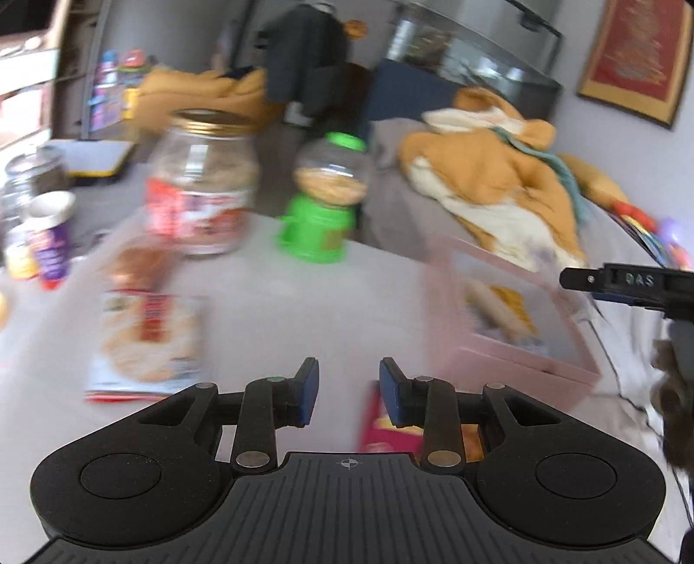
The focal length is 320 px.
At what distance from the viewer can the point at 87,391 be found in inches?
6.08

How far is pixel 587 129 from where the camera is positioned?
1128 mm

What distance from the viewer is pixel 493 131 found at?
976 millimetres

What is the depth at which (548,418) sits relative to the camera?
7.1cm

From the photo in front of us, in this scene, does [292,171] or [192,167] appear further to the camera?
[292,171]

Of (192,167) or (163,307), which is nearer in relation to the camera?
(163,307)

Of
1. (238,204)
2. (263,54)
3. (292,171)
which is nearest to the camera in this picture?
(238,204)

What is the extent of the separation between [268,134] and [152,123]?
1656mm

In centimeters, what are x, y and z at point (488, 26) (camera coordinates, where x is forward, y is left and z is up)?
(199.6, -124.2, 231.7)

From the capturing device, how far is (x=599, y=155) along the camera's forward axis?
1060mm

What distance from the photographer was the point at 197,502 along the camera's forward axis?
45 mm

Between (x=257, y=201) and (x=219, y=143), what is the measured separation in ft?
4.618

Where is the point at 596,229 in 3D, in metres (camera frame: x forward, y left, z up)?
(0.868, -0.852, 0.197)

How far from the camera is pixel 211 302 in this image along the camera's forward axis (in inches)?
10.75

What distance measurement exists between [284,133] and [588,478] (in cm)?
332.8

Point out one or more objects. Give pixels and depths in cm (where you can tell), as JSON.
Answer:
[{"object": "counter", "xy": [269, 304], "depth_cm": 29.7}, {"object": "flat biscuit pack", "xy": [145, 343], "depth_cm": 19.4}, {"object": "pink box", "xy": [516, 360], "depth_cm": 25.7}, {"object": "red packet", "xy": [391, 431]}]

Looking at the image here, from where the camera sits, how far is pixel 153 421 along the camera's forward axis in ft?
0.233

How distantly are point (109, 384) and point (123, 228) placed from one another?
21.8 centimetres
